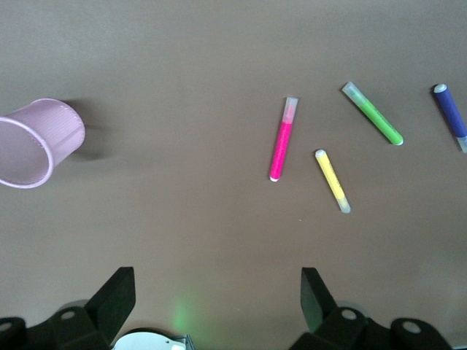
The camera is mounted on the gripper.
Input: Determine how far the end effector tips are from the green marker at (351, 90).
Options: 20 centimetres | 57 centimetres | 98 centimetres | 34 centimetres
Output: 34 centimetres
Input: how far ahead of the gripper tips is the pink marker at (292, 101) along its axis
Options: 25 centimetres | 15 centimetres
Output: 25 centimetres
Input: In your own frame, how far and which ways do you need to move to touch the pink cup at (41, 133)?
Options: left 21 centimetres; down 10 centimetres; forward 16 centimetres | right 21 centimetres; down 10 centimetres; forward 16 centimetres | left 21 centimetres; up 10 centimetres; forward 16 centimetres | right 21 centimetres; up 10 centimetres; forward 16 centimetres
Output: left 21 centimetres; up 10 centimetres; forward 16 centimetres
Input: Is the pink marker at (292, 101) right of the gripper or left of it?
Options: right | left
Output: right
